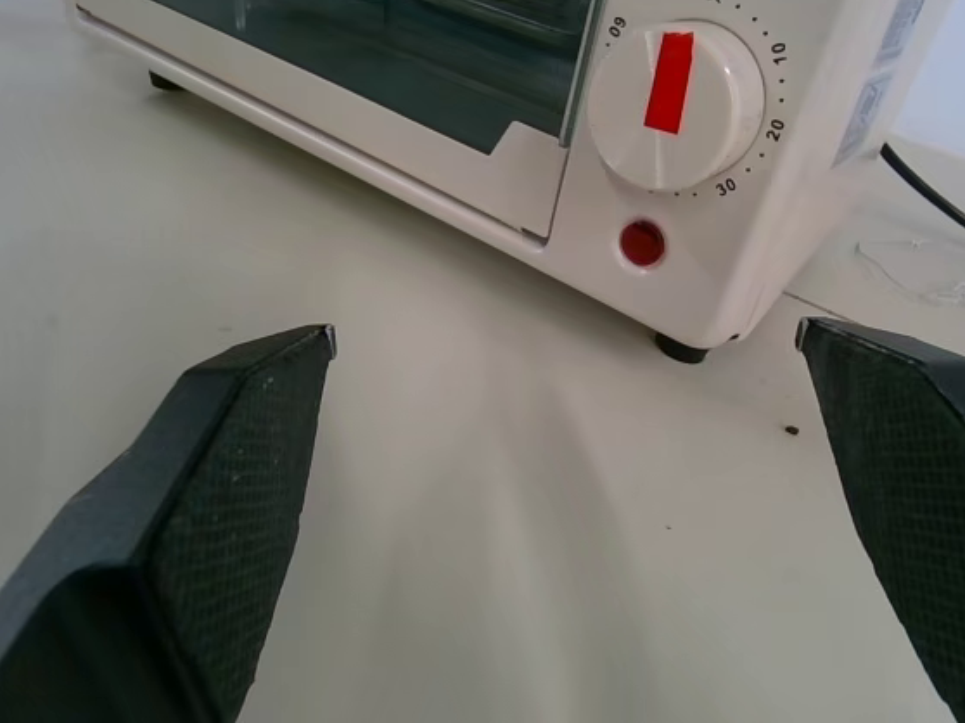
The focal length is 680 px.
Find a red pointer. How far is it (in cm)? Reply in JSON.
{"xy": [675, 101], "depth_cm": 16.3}
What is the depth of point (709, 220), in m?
0.183
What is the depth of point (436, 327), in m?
0.228
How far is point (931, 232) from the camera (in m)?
0.349
